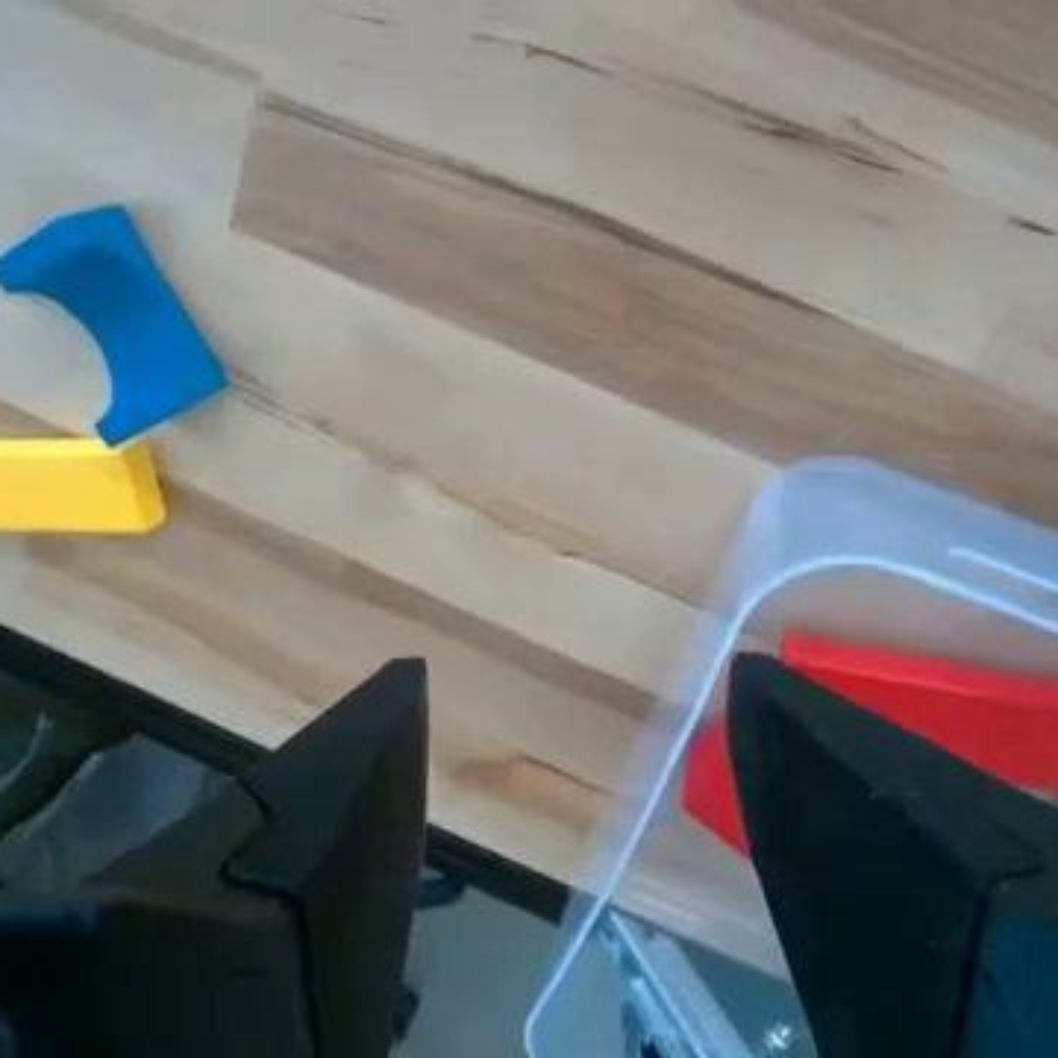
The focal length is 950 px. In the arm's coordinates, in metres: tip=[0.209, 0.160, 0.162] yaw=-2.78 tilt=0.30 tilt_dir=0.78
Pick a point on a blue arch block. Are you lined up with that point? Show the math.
Blue arch block: pixel (83, 263)
Going straight down, the gripper lands at: (711, 314)
Gap right in the picture ~ -0.173 m
Gap up in the picture ~ 0.010 m
Picture right, in the arm's axes = (cos(yaw), sin(yaw)) = (cos(-2.78), sin(-2.78)) = (-0.935, -0.354)
Picture up, in the arm's axes = (-sin(yaw), cos(yaw)) = (0.354, -0.935)
Move = gap right * picture right + gap up * picture up = -0.173 * (-0.935, -0.354) + 0.010 * (0.354, -0.935) = (0.165, 0.052) m
New position = tip + move = (0.209, 0.160) + (0.165, 0.052) = (0.374, 0.212) m
Distance to move = sqrt(0.165**2 + 0.052**2) = 0.173 m
Lined up (within 0.02 m)? 0.173 >= 0.02, so no
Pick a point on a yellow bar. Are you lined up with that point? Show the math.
Yellow bar: pixel (57, 483)
Going straight down, the gripper lands at: (711, 314)
Gap right in the picture ~ -0.203 m
Gap up in the picture ~ -0.064 m
Picture right, in the arm's axes = (cos(yaw), sin(yaw)) = (cos(-2.78), sin(-2.78)) = (-0.935, -0.354)
Picture up, in the arm's axes = (-sin(yaw), cos(yaw)) = (0.354, -0.935)
Move = gap right * picture right + gap up * picture up = -0.203 * (-0.935, -0.354) + (-0.064) * (0.354, -0.935) = (0.167, 0.132) m
New position = tip + move = (0.209, 0.160) + (0.167, 0.132) = (0.376, 0.292) m
Distance to move = sqrt(0.167**2 + 0.132**2) = 0.213 m
Lined up (within 0.02 m)? 0.213 >= 0.02, so no
